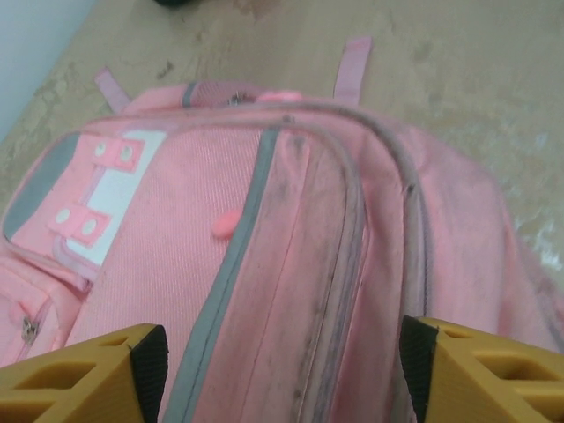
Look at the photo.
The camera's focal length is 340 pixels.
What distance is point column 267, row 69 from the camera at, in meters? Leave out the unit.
0.374
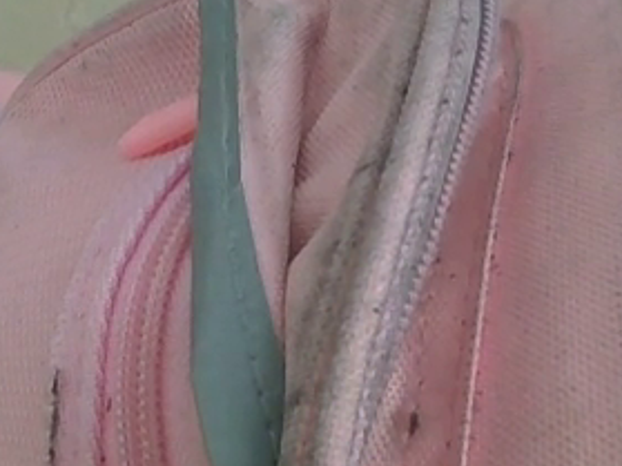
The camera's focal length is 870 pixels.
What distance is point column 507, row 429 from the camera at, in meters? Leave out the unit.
0.105
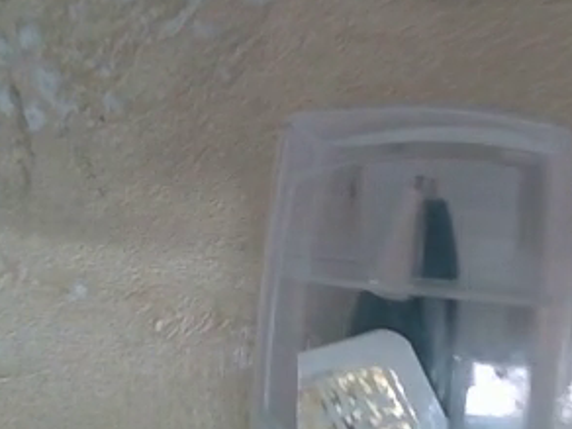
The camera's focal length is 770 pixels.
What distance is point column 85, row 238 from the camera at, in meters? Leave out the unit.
0.134
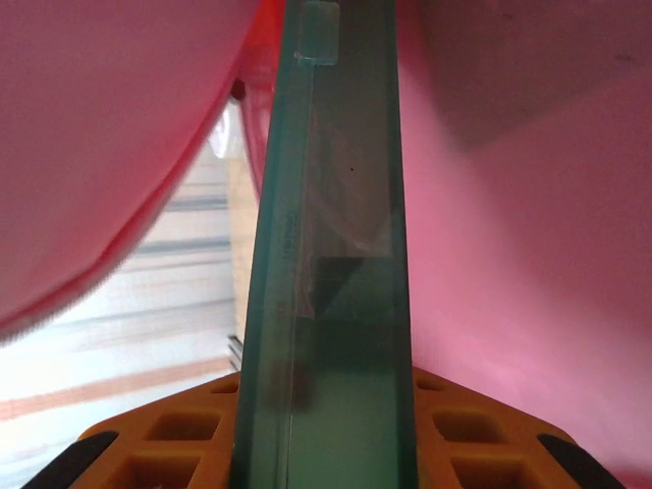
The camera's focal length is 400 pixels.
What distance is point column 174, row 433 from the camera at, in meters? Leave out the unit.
0.067
